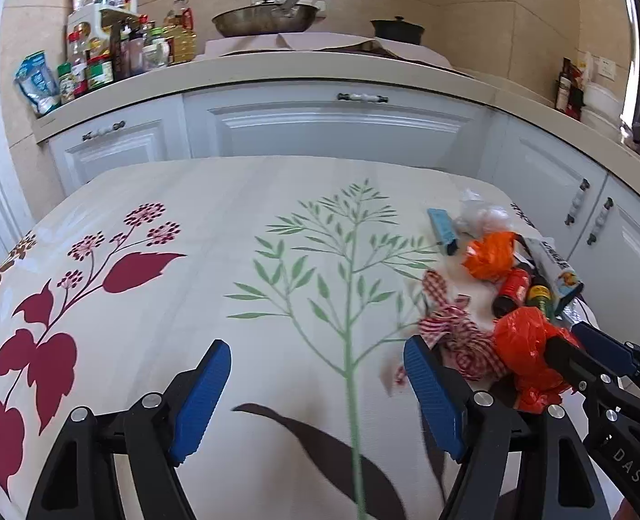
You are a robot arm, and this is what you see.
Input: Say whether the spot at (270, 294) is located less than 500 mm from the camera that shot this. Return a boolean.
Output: true
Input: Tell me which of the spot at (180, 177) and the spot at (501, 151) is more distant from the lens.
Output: the spot at (501, 151)
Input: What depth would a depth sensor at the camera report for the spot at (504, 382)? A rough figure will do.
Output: 142 mm
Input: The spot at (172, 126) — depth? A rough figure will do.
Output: 492 mm
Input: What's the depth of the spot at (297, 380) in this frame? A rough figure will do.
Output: 147 mm
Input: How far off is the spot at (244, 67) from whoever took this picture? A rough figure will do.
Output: 447 mm
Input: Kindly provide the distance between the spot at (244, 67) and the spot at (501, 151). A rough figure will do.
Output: 690 mm
